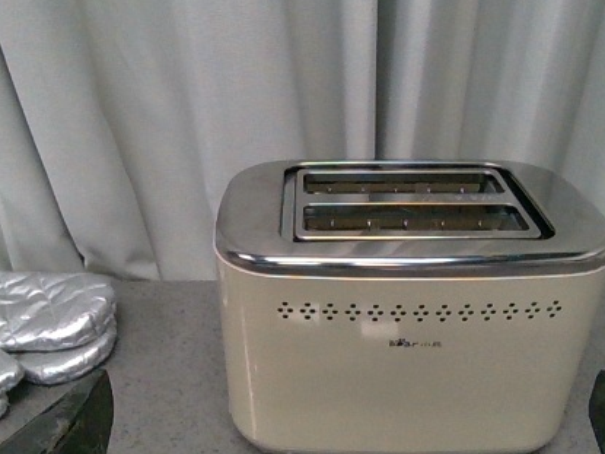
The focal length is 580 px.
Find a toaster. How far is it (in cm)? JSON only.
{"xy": [410, 302], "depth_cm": 33.7}
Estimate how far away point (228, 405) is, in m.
0.476
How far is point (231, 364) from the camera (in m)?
0.399
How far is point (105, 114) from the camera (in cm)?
56.1
